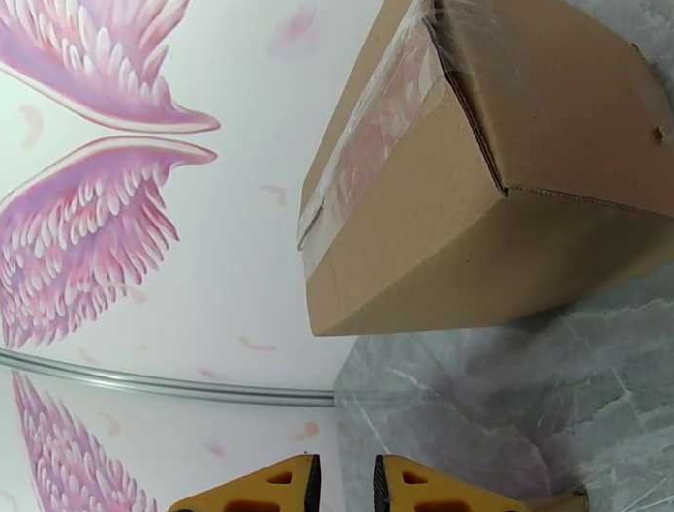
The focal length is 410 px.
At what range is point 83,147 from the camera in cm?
40.5

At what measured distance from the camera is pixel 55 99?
0.351 m

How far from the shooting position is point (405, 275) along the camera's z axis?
0.499ft

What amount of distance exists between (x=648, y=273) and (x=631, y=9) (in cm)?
18.5

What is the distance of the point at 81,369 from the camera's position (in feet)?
2.535

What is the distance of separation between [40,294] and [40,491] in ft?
1.464

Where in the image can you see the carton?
[500, 165]

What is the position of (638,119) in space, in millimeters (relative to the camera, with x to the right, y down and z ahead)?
(132, -61, 133)

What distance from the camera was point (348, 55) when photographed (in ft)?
1.190

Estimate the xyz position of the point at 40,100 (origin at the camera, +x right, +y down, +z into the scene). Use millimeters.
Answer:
(-346, -183, 346)

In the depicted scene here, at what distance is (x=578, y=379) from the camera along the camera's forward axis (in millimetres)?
231

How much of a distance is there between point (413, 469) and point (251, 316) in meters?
0.612

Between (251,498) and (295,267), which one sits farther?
(295,267)

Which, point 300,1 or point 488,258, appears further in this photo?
point 300,1

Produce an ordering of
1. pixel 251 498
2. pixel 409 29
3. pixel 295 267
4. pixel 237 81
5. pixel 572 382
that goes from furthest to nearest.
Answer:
1. pixel 295 267
2. pixel 237 81
3. pixel 572 382
4. pixel 409 29
5. pixel 251 498

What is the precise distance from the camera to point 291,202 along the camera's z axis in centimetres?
49.6

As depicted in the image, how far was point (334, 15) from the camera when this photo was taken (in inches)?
13.04

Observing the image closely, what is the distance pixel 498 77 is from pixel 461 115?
23mm
